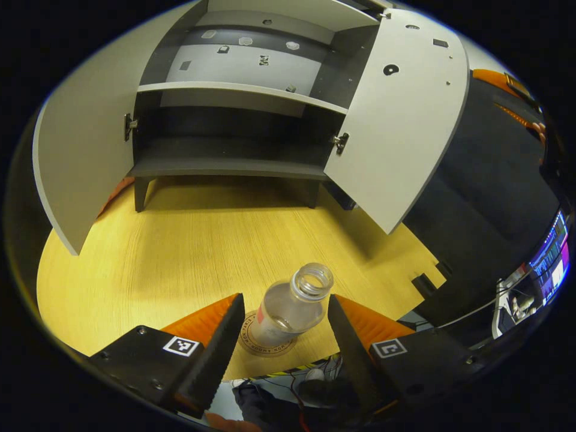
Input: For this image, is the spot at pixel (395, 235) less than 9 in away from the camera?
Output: no
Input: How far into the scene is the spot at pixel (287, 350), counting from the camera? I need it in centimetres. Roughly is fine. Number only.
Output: 20
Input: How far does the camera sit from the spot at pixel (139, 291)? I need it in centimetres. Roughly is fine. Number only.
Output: 21
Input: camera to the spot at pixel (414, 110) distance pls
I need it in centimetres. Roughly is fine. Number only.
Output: 21
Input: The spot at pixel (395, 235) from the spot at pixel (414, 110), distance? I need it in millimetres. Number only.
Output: 400
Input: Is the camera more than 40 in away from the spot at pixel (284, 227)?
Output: no
